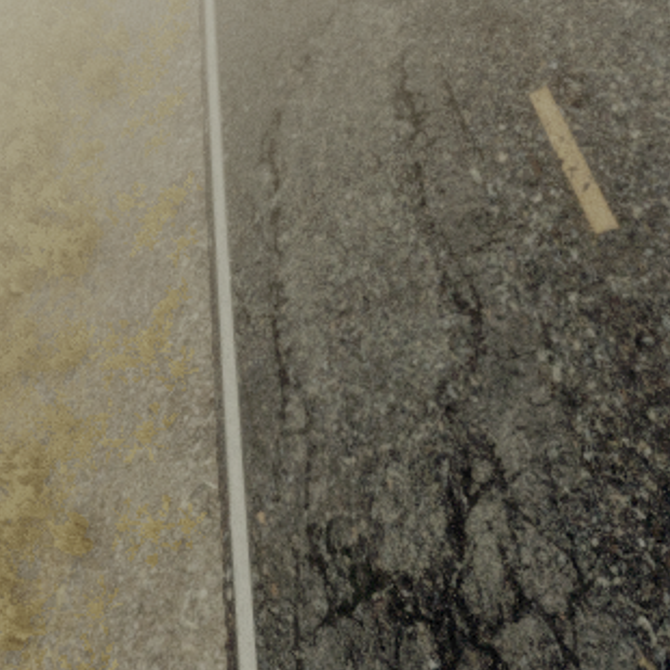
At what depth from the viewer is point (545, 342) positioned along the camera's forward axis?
220 inches

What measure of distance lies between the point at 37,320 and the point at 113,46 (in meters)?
5.35

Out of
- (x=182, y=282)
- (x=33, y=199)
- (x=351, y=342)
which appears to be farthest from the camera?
(x=33, y=199)

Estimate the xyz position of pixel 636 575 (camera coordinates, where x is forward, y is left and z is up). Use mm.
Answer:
(4684, -1849, -1492)

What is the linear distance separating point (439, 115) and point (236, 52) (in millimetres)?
3747

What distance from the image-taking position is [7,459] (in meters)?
7.73

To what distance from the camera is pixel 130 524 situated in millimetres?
6720

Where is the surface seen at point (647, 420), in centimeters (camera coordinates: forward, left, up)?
(505, -209, -56)

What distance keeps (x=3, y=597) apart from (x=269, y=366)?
12.3 ft

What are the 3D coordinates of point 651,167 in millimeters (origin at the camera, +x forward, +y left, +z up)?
(5892, -2531, 1383)

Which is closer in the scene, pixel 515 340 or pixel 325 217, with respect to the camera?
pixel 515 340

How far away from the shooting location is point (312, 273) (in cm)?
697

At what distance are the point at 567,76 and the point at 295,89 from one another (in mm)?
3246

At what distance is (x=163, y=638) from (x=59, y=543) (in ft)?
4.85

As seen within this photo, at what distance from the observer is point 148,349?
24.9ft

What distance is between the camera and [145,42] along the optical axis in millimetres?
11013

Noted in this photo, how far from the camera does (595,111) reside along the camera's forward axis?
6.36m

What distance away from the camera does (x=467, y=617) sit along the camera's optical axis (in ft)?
16.3

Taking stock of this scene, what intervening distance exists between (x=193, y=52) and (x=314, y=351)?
6099 millimetres

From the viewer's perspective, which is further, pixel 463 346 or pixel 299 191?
pixel 299 191

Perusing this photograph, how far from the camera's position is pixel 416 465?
561 cm

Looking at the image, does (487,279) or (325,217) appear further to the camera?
(325,217)

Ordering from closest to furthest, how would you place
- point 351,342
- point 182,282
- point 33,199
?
point 351,342, point 182,282, point 33,199
